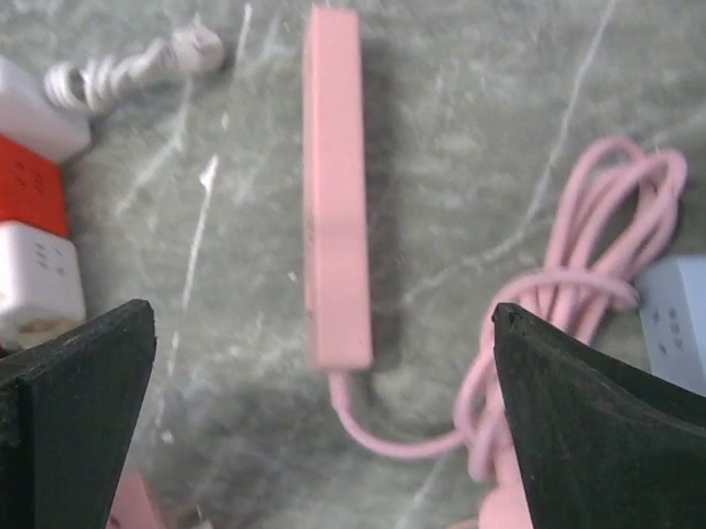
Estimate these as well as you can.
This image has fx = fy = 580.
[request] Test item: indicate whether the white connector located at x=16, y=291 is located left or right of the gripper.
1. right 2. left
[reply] 2
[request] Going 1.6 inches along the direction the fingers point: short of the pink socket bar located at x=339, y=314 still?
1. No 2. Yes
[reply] 2
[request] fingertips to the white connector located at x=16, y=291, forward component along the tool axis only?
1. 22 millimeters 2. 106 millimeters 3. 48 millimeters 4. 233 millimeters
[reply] 2
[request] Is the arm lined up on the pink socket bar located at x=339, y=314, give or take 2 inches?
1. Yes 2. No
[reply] 2
